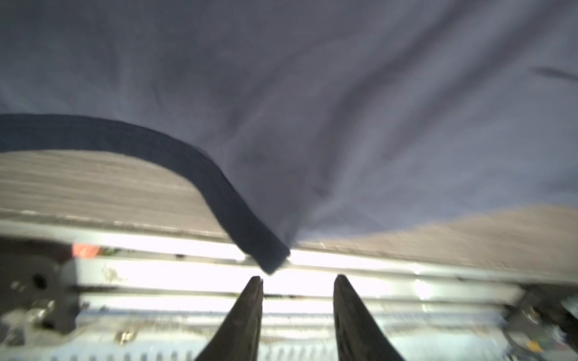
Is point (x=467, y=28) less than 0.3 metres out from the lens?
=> Yep.
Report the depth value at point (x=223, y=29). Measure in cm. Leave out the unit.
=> 9
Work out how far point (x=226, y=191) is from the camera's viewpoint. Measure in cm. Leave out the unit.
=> 12
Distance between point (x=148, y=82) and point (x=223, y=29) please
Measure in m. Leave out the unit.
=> 0.04
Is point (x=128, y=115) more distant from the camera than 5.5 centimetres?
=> Yep.
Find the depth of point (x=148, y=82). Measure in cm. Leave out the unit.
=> 10
